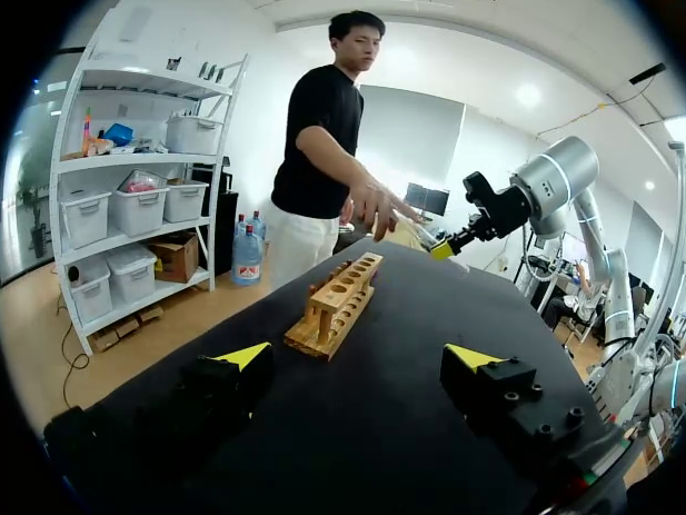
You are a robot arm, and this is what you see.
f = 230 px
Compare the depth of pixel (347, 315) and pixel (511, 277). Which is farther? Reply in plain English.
Pixel (511, 277) is the more distant one.

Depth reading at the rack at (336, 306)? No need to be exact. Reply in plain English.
Around 10 inches.

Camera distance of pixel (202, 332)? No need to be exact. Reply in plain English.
Estimated at 47 inches.

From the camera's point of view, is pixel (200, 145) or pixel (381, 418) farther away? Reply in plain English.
My answer is pixel (200, 145).

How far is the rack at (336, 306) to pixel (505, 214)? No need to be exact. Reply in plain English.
Best guess: 12 inches.

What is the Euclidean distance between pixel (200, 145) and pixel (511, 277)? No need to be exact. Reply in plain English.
It's about 140 inches.

